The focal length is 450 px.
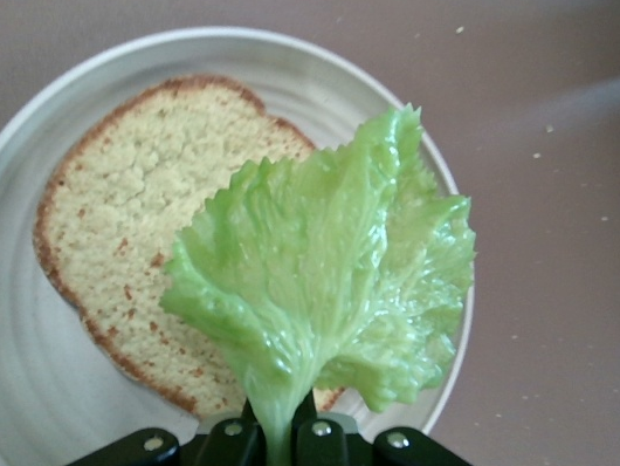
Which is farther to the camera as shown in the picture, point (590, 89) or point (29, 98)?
point (590, 89)

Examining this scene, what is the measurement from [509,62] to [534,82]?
0.065ft

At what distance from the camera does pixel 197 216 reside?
13.0cm

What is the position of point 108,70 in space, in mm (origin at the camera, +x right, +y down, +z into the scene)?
(-71, -57, 159)

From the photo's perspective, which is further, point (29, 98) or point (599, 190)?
point (599, 190)

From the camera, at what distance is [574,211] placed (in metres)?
0.26

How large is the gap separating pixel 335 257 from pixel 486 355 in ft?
0.51

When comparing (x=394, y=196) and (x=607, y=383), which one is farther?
(x=607, y=383)

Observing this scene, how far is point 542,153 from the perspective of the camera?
25.6 centimetres

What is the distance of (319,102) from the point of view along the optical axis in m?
0.19

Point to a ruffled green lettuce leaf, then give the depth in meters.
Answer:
[332, 282], 0.125 meters

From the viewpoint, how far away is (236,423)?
12.1cm

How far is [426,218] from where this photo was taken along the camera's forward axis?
135mm

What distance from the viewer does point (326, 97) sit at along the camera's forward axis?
193 mm

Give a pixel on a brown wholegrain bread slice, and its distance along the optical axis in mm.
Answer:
[145,260], 161 mm

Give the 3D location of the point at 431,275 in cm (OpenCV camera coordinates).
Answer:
(3.7, 1.3, 13.6)

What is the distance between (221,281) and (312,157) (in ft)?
0.14

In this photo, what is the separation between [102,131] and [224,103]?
4.4 cm

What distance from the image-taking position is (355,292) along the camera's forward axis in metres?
0.13
